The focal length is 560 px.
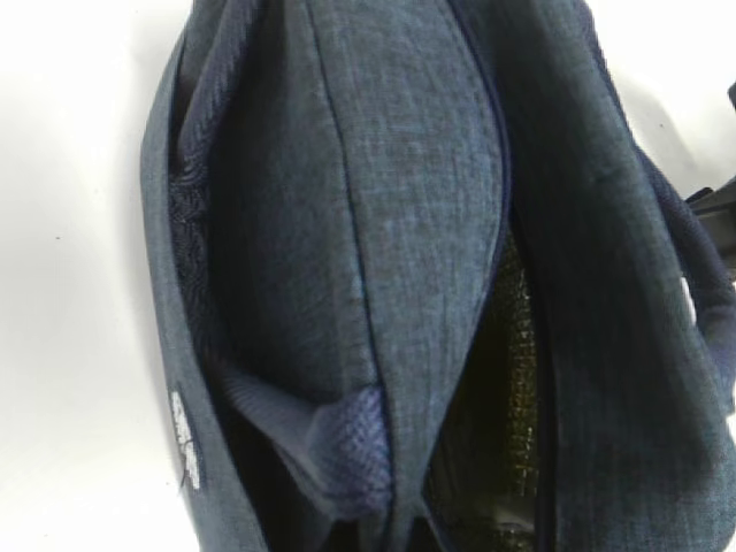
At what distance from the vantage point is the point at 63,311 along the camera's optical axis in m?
0.288

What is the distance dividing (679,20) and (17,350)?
1.794ft

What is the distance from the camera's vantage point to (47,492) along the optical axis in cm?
26.4

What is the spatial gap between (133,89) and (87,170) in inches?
2.26

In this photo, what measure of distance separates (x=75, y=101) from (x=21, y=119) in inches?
1.13

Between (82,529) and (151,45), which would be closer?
(82,529)

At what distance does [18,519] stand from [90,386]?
6.3 cm

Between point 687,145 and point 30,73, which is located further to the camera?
point 687,145

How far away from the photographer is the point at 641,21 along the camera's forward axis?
1.563 ft

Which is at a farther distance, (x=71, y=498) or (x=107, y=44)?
(x=107, y=44)

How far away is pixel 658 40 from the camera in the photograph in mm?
475

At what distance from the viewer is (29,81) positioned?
316 mm

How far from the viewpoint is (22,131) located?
0.307 metres

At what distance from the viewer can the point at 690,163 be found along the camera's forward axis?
1.464ft

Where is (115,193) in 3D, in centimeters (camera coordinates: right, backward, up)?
(-13.8, -31.2, 3.5)

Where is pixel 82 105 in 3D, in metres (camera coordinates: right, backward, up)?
(-0.161, -0.320, 0.086)

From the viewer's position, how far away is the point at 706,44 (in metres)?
0.492
